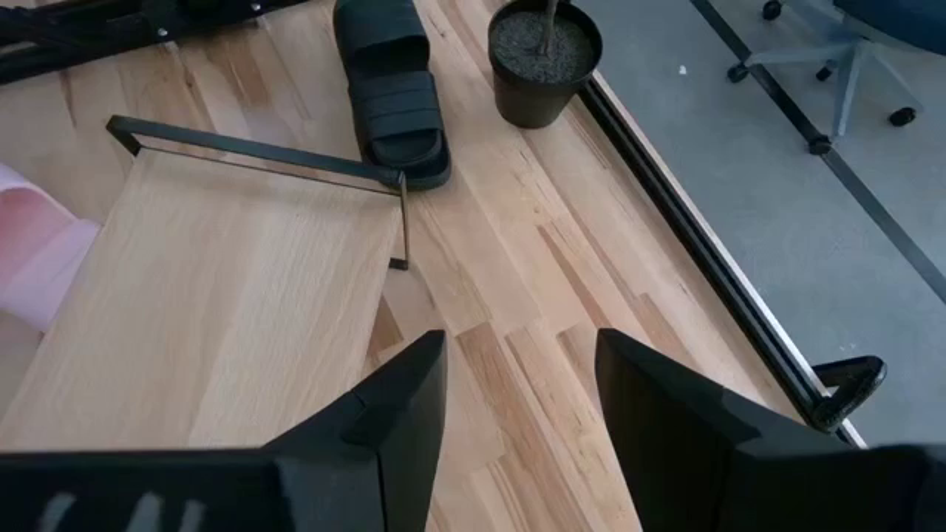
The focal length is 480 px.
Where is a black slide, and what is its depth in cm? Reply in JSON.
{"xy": [382, 42], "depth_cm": 48.4}
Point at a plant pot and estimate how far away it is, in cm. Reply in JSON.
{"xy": [529, 101], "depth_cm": 51.1}
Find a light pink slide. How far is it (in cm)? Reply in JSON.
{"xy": [48, 238], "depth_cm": 40.8}
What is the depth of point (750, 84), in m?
1.85
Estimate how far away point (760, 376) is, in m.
0.49
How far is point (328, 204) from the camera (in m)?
0.35
